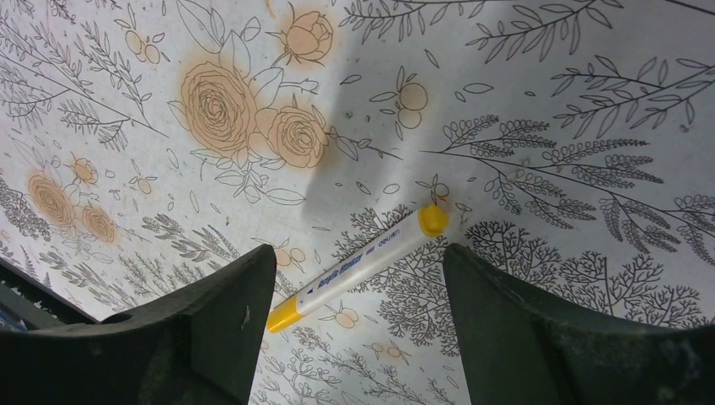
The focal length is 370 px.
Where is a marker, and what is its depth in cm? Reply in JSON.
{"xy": [423, 225], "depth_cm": 13.9}
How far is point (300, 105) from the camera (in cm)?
14.7
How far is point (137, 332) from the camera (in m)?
0.061
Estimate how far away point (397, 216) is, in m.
0.154
